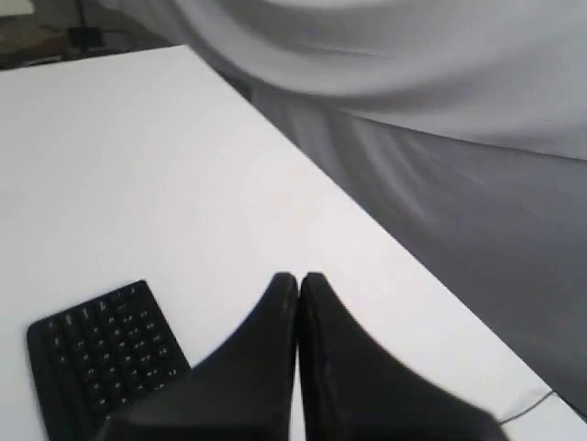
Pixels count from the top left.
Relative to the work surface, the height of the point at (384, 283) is 0in.
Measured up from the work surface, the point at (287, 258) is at 0in.
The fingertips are 16in off the work surface.
